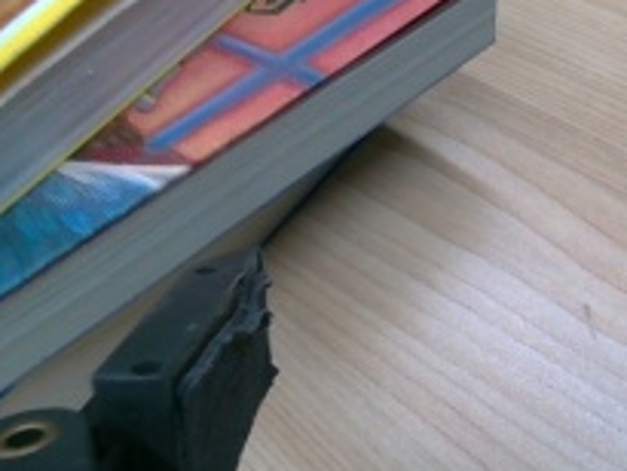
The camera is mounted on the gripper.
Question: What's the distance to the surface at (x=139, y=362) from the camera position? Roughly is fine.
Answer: Approx. 7 centimeters.

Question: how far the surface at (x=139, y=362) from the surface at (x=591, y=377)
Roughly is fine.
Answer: Approx. 11 centimeters.

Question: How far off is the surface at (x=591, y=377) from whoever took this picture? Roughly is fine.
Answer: Approx. 15 centimeters.

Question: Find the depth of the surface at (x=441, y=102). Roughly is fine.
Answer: Approx. 21 centimeters.

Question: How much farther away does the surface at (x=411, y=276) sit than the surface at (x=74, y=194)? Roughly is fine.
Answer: Approx. 4 centimeters.

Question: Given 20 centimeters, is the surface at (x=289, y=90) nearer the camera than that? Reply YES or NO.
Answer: YES.

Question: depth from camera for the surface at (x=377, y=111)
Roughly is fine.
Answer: Approx. 15 centimeters.

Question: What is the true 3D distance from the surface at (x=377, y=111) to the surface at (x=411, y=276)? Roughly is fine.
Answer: Approx. 4 centimeters.

